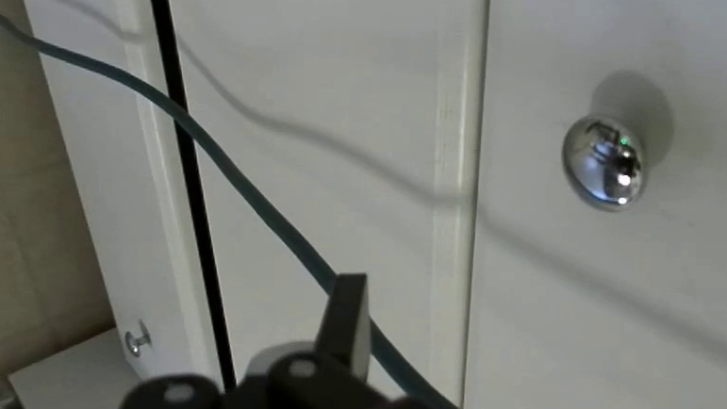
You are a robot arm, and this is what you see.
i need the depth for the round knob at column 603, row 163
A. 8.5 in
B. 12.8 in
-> A
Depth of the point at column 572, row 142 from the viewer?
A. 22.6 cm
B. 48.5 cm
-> A
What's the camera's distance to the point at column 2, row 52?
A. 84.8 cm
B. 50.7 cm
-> A
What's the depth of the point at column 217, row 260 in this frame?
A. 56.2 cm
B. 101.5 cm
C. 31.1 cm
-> A
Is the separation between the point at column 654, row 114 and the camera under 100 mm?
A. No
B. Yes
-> A
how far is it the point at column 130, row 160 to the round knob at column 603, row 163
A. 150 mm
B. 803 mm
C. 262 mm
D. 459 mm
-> D
